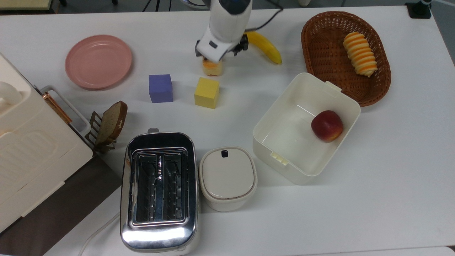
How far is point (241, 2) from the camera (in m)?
0.631
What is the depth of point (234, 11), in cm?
63.5
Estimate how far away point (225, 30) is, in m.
0.699
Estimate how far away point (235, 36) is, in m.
0.742
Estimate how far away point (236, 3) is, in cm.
63.0
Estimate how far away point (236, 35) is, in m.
0.741
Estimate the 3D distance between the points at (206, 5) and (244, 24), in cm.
10.2
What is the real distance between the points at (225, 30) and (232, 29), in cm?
1.9
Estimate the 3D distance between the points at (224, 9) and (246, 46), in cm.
27.3
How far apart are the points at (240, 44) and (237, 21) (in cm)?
27.1
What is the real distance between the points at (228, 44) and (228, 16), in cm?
11.9
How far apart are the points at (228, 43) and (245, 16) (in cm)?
11.5
